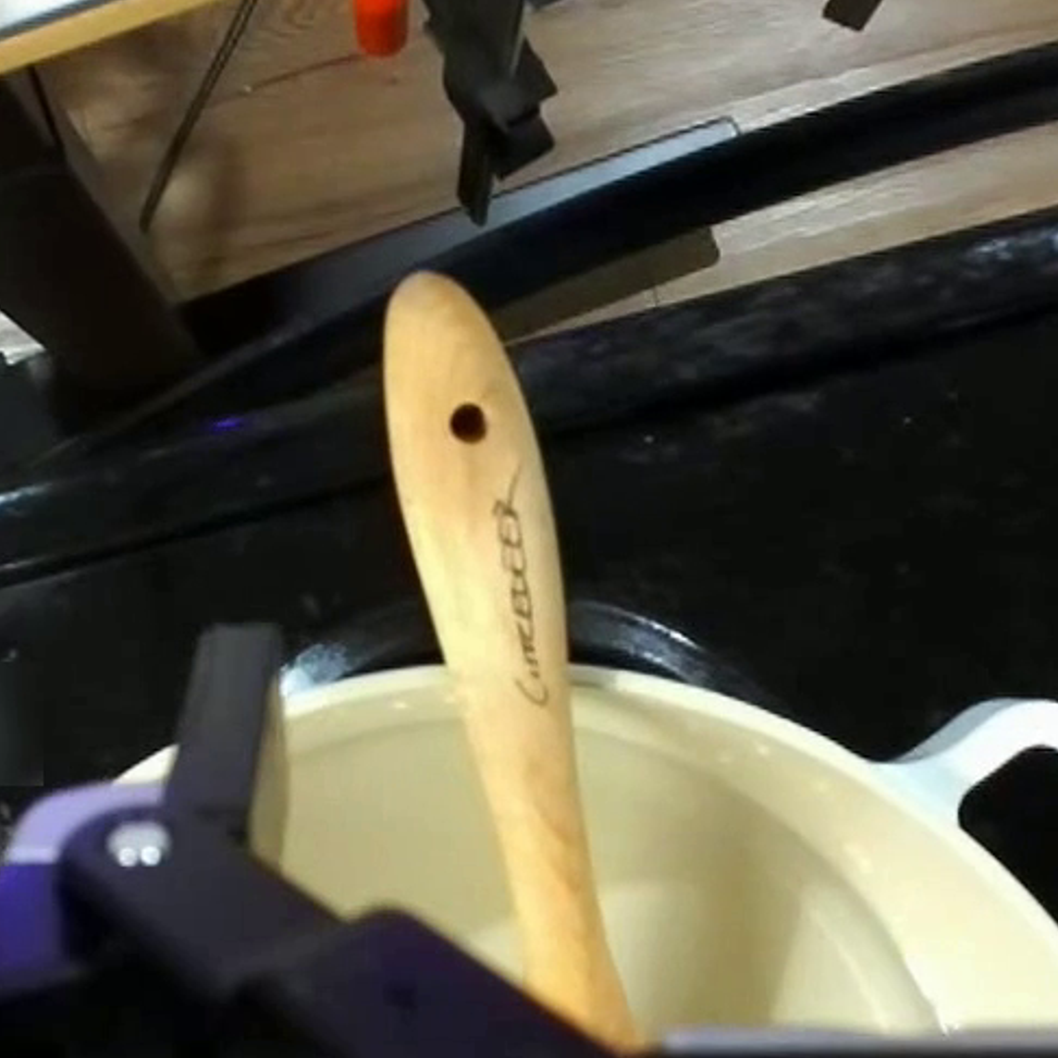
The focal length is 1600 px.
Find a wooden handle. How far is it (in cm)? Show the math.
Pixel: (471, 495)
Edge pixels: (453, 677), (567, 651)
Apparent size = √((567 - 453)² + (677 - 651)²) = 117 px
Physical size ≈ 1.9 cm
Depth = focal length · physical size / apparent size = 1600 · 1.9 / 117 = 26.0 cm
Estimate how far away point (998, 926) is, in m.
0.280
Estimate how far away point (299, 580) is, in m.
0.399
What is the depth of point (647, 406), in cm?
39.8
